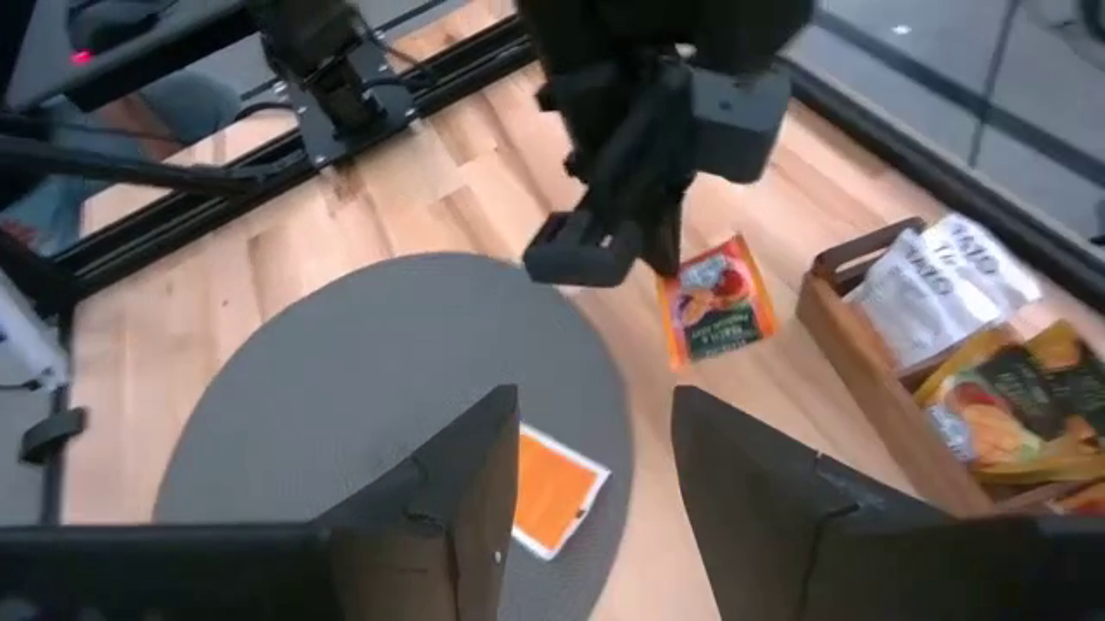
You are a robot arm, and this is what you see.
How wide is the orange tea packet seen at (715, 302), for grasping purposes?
Around 2.6 inches, I'd say.
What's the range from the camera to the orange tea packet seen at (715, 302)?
Estimated at 14.1 inches.
